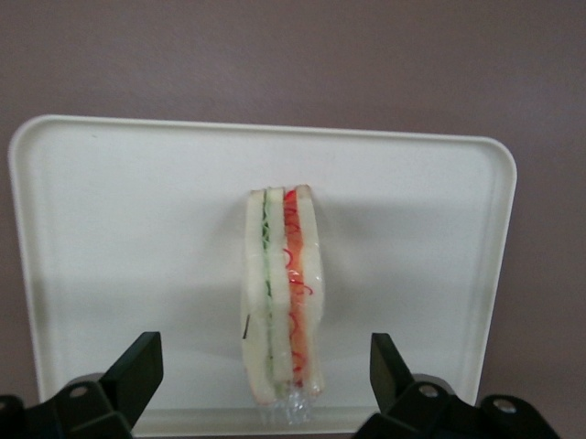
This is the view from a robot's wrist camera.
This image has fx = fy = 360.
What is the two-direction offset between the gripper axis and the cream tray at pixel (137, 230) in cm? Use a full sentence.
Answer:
Depth aside, aligning with the cream tray at pixel (137, 230) needs a move of 11.1 centimeters to the left and 2.8 centimeters up.
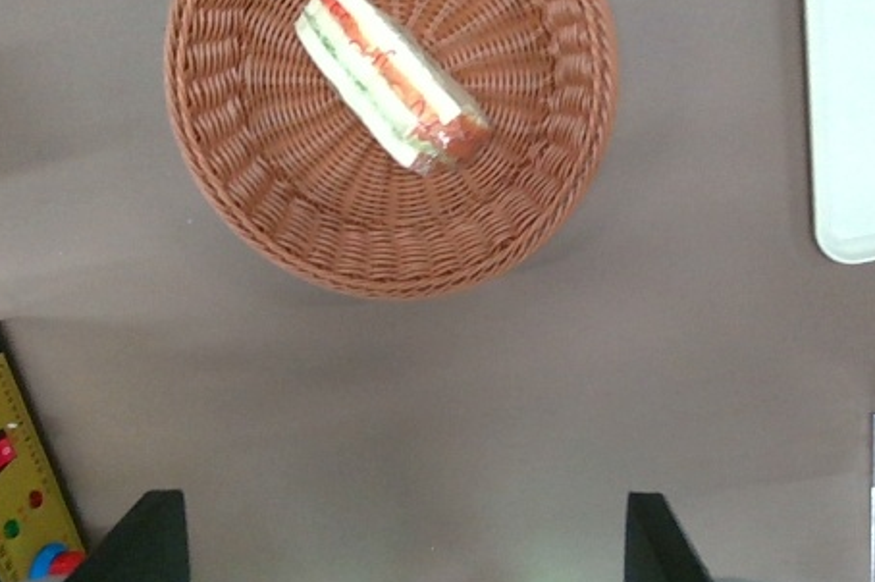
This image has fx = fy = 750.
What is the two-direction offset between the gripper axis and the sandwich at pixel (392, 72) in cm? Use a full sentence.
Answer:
Depth aside, aligning with the sandwich at pixel (392, 72) needs a move of 3.0 centimeters to the left and 11.7 centimeters up.
